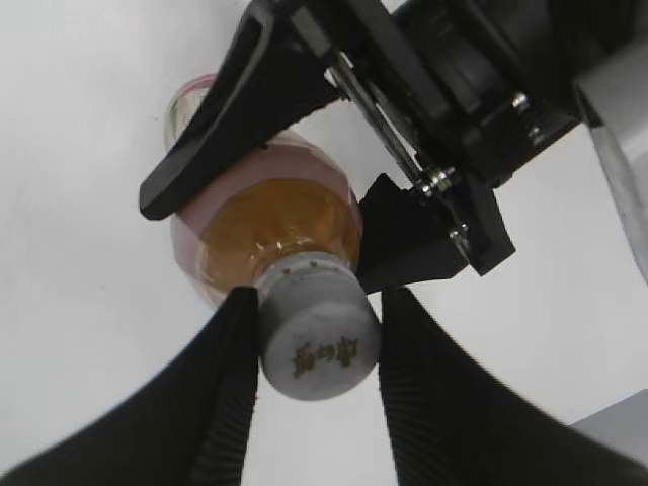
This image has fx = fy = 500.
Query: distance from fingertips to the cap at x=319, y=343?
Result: Something like 1.0 centimeters.
